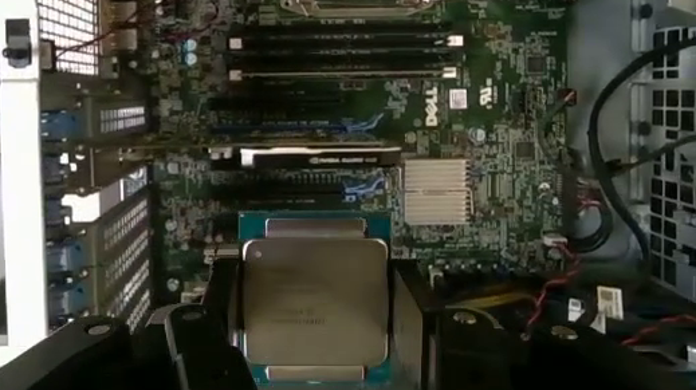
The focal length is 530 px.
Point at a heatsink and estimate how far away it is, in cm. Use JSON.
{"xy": [435, 192], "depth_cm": 35.9}
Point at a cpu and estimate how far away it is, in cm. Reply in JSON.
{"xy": [313, 303], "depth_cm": 15.6}
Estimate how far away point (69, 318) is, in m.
0.25
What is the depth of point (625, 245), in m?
0.37
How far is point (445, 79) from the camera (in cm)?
36.2
